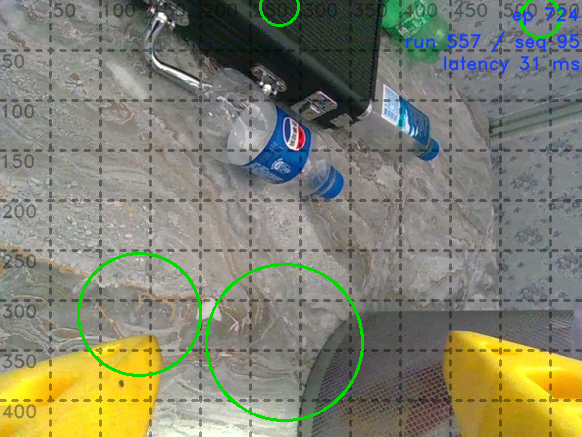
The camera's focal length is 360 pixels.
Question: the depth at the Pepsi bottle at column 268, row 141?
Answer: 26.1 cm

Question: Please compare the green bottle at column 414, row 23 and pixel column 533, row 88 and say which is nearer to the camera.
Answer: the green bottle at column 414, row 23

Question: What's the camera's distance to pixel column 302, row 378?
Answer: 32.7 cm

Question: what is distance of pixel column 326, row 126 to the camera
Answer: 36.6 cm

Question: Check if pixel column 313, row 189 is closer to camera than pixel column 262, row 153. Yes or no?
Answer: no

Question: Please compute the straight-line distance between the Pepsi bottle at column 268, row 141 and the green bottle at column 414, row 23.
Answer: 33.6 cm

